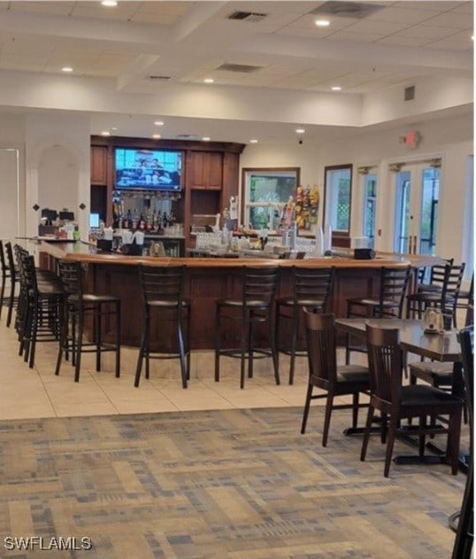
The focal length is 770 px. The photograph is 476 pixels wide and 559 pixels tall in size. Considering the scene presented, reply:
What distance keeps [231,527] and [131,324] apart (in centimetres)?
370

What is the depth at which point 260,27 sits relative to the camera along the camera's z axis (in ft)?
23.6

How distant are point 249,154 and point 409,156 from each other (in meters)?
4.75

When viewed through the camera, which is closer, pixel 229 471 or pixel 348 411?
pixel 229 471

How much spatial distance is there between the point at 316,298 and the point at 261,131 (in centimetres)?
672

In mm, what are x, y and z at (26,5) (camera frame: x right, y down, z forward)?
(-2024, -2611, 7391)

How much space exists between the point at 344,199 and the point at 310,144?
1.51 meters

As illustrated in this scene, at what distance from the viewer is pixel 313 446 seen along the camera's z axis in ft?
16.6

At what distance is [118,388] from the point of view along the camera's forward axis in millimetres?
6520

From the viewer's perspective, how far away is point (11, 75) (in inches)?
425

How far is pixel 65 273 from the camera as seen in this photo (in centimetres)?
699

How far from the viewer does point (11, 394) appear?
6180mm

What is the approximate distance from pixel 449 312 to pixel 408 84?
4.16 meters

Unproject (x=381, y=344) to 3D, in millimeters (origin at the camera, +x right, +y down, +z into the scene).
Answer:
(836, 376, 4500)

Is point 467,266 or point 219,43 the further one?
point 467,266

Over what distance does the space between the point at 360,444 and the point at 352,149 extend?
9042mm

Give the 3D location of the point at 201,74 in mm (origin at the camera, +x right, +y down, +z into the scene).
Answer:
(-500, -2786, 10547)

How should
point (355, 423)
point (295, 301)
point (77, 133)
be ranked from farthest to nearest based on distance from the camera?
point (77, 133)
point (295, 301)
point (355, 423)

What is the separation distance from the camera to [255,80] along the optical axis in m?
10.9

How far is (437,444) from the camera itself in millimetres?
5211

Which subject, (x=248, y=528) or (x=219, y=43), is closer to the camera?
(x=248, y=528)

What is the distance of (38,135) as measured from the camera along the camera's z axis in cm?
1228

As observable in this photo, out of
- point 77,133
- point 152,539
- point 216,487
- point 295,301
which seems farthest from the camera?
point 77,133
